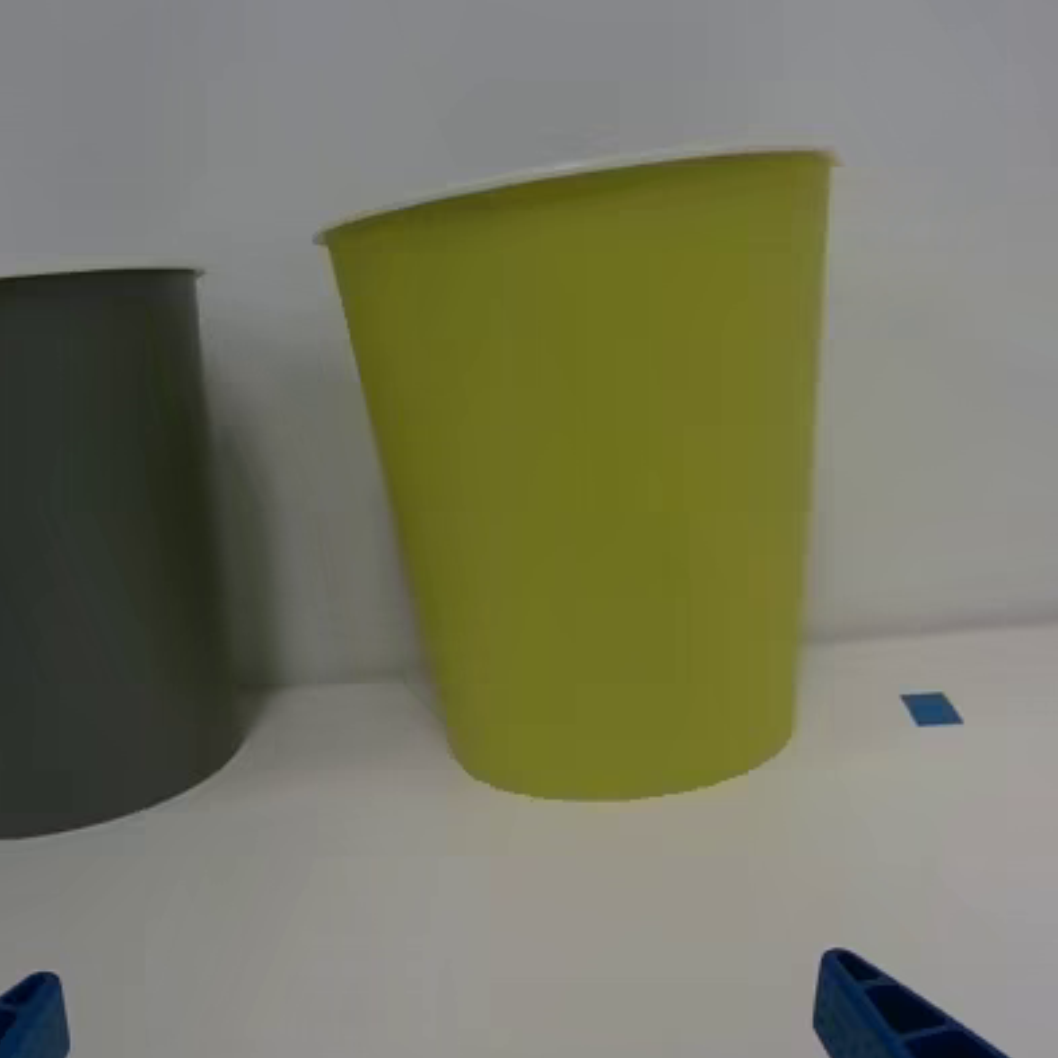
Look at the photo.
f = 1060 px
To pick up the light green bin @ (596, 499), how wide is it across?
approximately 17.0 cm
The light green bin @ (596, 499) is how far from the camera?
approximately 38.0 cm
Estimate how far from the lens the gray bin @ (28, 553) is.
approximately 42.5 cm
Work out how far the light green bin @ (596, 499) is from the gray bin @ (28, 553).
approximately 22.7 cm
